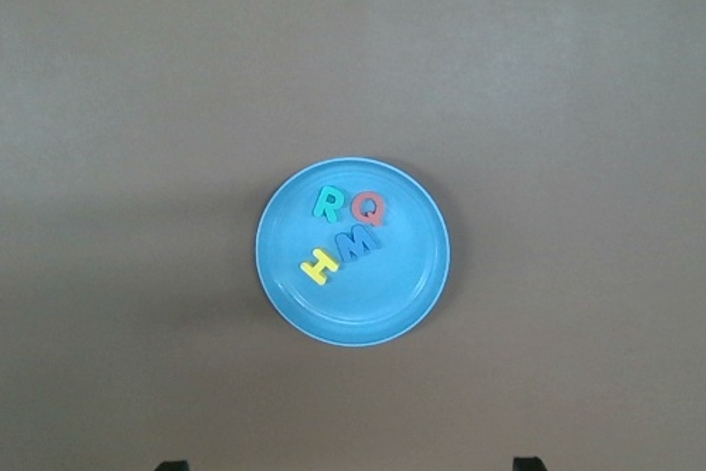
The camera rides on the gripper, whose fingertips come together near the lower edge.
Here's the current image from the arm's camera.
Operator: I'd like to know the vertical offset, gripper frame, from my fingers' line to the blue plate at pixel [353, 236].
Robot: Up by 43 millimeters.
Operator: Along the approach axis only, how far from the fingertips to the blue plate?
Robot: 410 millimeters.
